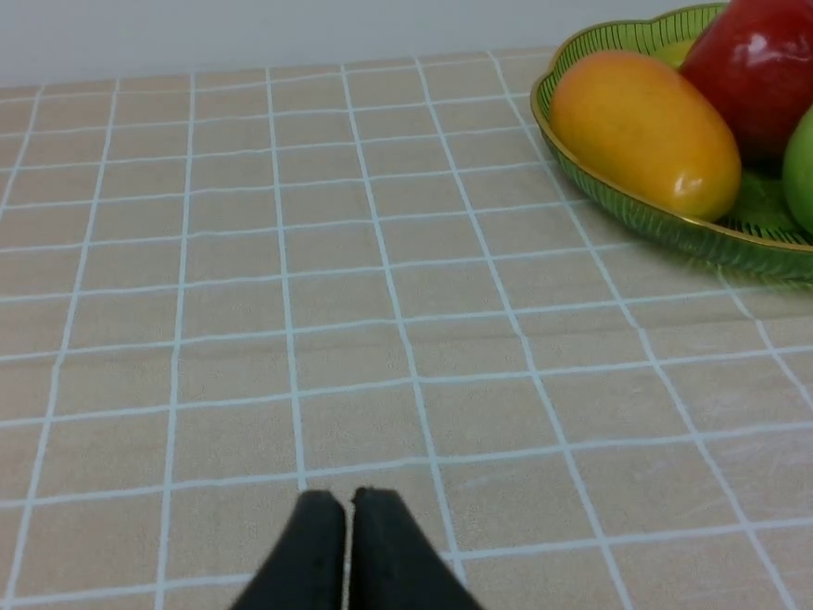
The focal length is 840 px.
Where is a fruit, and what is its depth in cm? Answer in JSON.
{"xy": [637, 123], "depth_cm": 36.8}
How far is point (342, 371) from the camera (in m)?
0.329
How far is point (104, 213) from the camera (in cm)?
42.4
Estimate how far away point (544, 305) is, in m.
0.354
